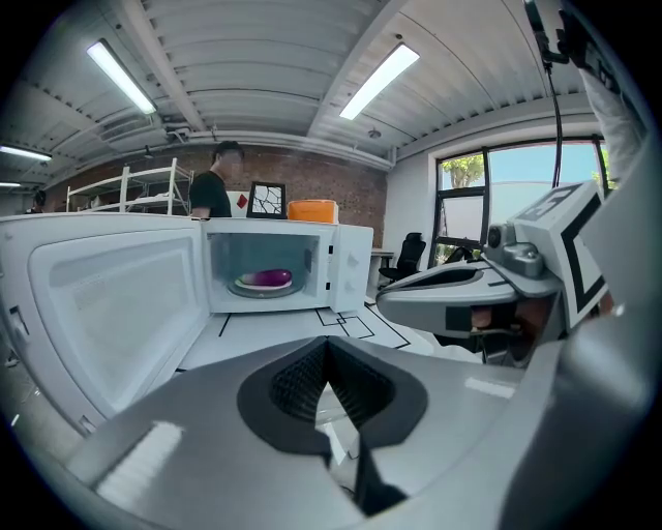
Question: Checking: how far is the food located at (272, 276) from my camera right now?
[A] 456 mm
[B] 240 mm
Answer: [A]

Question: Checking: how far is the point at (299, 246) from my camera right now?
[A] 345 mm
[B] 627 mm
[C] 1137 mm
Answer: [B]

Question: Checking: how far is the point at (472, 236) from my camera right now?
[A] 6499 mm
[B] 2909 mm
[C] 4348 mm
[D] 1946 mm
Answer: [D]

Question: Checking: how far is the point at (318, 238) from my camera right now?
[A] 652 mm
[B] 411 mm
Answer: [B]

Question: Checking: how far is the point at (278, 271) from my camera right now?
[A] 227 mm
[B] 470 mm
[C] 109 mm
Answer: [B]

Question: Checking: how far is the point at (280, 139) from my camera right now?
[A] 2032 mm
[B] 7794 mm
[C] 3980 mm
Answer: [A]

